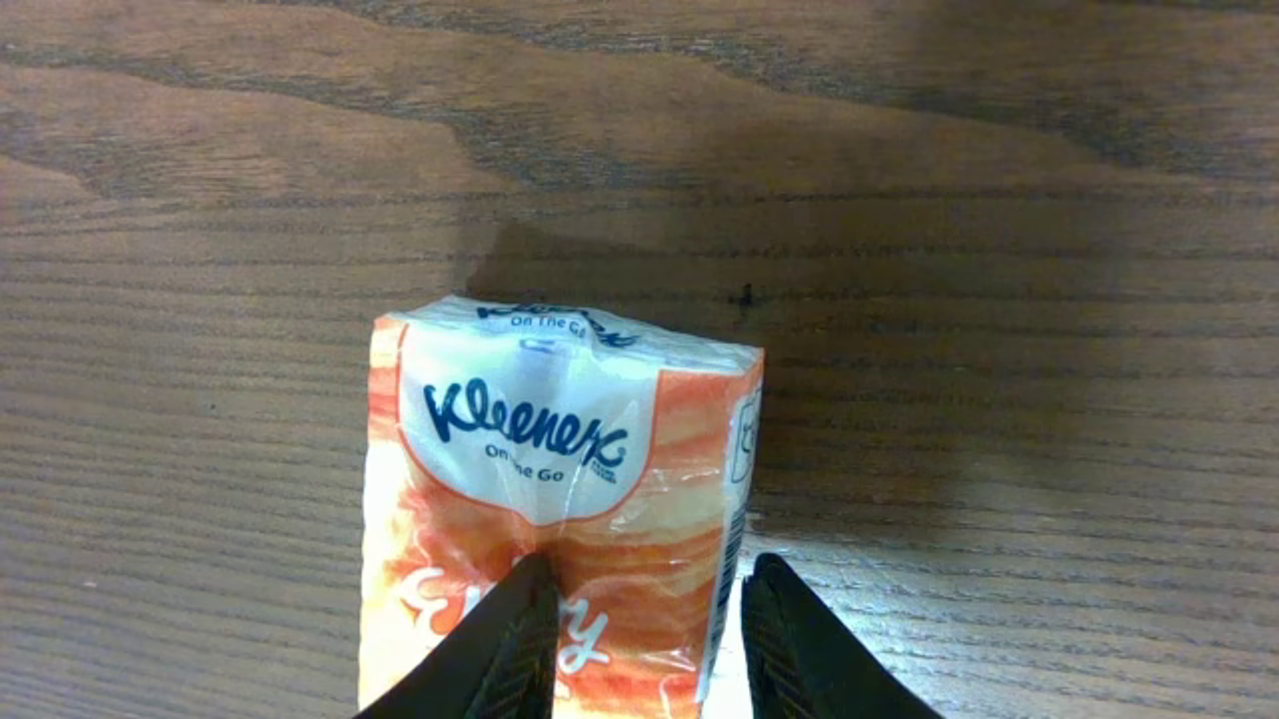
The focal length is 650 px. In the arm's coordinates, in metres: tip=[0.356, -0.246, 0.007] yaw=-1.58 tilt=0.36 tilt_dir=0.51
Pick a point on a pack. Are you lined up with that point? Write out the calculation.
Pack: at (542, 428)
Going straight down, the gripper lands at: (638, 589)
Offset right in the picture ≈ -0.010 m
Offset up in the picture ≈ 0.027 m
Picture right, in the arm's axes = (cos(yaw), sin(yaw)) = (cos(-1.58), sin(-1.58)) = (-0.009, -1.000)
Picture up, in the arm's axes = (-sin(yaw), cos(yaw)) = (1.000, -0.009)
Move = offset right × picture right + offset up × picture up = -0.010 × (-0.009, -1.000) + 0.027 × (1.000, -0.009) = (0.027, 0.010) m
New position = tip + move = (0.356, -0.246) + (0.027, 0.010) = (0.383, -0.236) m
Distance to move = √(0.027² + 0.010²) = 0.029 m
Lined up (within 0.02 m)? 0.029 ≥ 0.02, so no
